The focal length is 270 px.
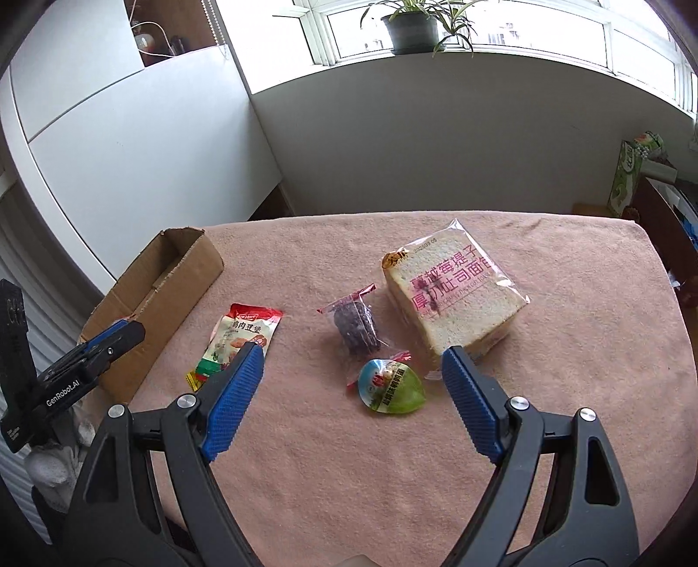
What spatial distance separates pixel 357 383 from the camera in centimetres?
20.2

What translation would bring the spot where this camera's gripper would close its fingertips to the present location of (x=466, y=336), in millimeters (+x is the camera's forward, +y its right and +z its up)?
(46, 82, -7)

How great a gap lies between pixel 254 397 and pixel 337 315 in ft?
0.349

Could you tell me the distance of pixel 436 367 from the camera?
175 mm

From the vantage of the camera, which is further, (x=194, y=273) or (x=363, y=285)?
(x=194, y=273)

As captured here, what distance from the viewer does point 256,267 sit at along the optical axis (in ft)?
1.112

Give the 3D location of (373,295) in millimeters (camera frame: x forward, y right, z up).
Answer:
(261, 23, -19)

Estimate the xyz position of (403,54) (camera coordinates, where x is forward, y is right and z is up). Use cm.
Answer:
(49.2, 13.4, 55.2)

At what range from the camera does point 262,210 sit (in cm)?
91.0

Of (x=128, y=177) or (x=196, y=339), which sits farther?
(x=128, y=177)

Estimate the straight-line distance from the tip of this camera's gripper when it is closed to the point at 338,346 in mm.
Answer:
107

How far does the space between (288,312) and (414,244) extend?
14.4 cm

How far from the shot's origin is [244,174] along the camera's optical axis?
0.695 meters

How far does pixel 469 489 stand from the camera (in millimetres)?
121

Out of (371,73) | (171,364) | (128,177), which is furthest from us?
(371,73)

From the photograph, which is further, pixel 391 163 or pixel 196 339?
pixel 391 163

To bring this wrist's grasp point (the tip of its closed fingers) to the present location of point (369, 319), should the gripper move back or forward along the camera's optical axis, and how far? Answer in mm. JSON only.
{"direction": "forward", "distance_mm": 81}

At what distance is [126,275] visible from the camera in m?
0.340

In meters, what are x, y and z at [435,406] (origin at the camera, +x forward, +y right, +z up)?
(0.172, 0.062, -0.095)

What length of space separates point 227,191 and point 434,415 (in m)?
0.695

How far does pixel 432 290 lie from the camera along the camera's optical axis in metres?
0.203

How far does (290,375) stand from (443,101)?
0.685m

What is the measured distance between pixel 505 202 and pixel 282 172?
726mm

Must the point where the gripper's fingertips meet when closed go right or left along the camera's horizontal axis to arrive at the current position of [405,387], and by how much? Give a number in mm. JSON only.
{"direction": "right", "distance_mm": 38}

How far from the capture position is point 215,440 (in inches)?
2.41

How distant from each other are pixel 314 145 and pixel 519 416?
32.51 inches

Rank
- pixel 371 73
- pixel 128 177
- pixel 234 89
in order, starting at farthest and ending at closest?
pixel 234 89, pixel 371 73, pixel 128 177
